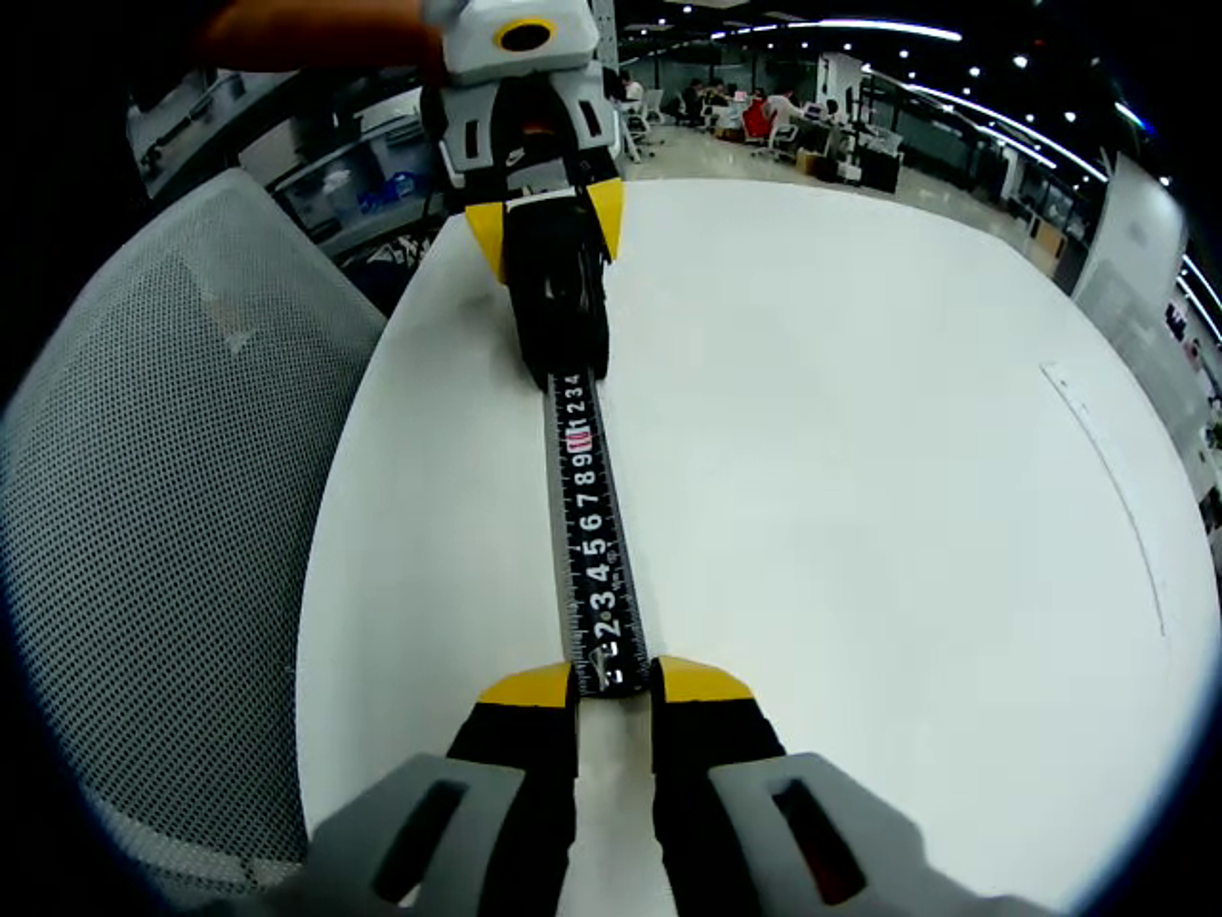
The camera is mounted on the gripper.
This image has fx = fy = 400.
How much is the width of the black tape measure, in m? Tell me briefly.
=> Around 0.023 m, I'd say.
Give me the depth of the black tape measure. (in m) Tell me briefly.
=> Looks like 0.119 m.
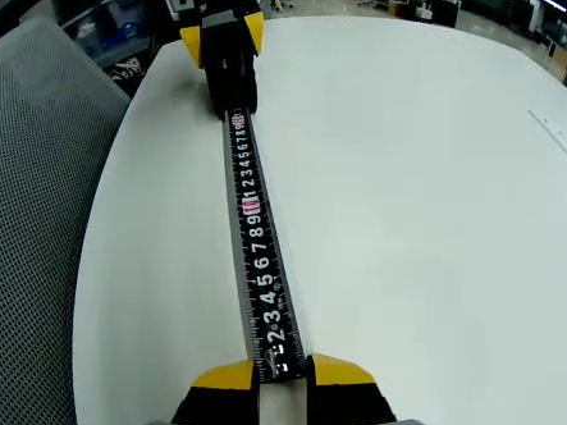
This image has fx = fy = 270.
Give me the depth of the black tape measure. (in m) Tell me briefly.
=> Looks like 0.132 m.
